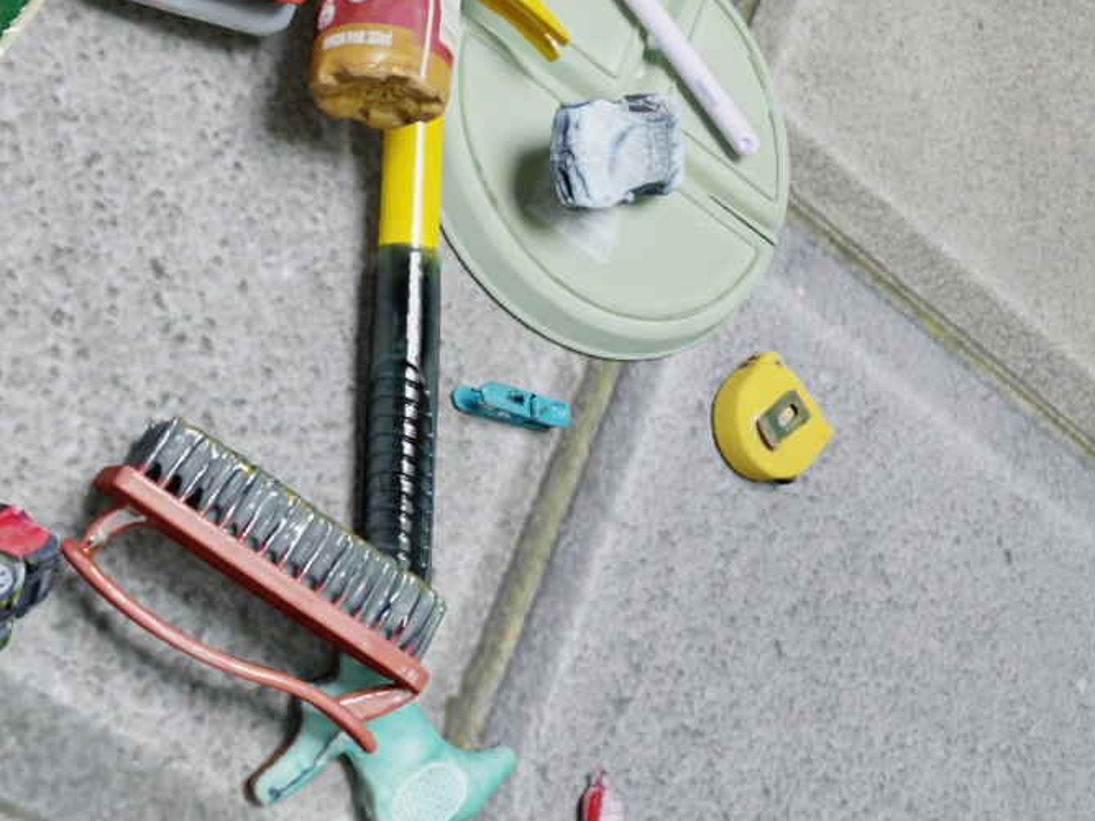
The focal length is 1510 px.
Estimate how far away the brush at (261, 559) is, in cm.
56.0
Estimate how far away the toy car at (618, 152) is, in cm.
67.6
